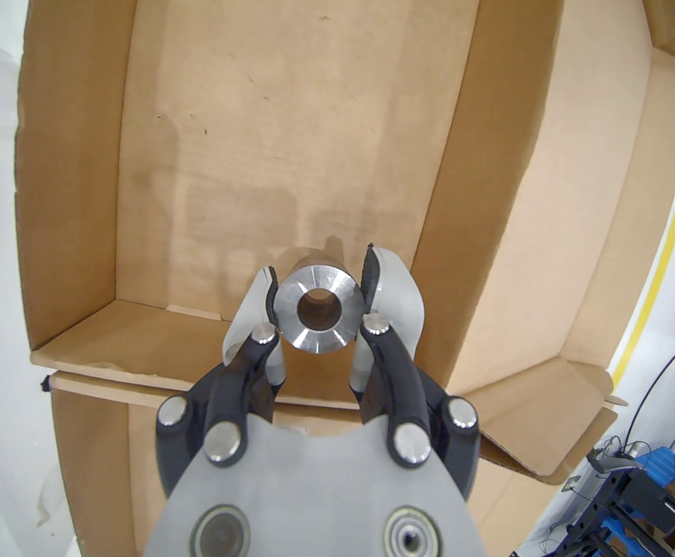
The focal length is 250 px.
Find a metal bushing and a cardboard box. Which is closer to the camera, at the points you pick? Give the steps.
Metal bushing: pixel (315, 280), depth ~ 10.6 cm
Cardboard box: pixel (263, 132), depth ~ 15.3 cm
Depths: 10.6 < 15.3
Closer: metal bushing
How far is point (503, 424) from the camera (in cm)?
13.5
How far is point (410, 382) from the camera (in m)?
0.07
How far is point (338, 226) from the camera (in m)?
0.17
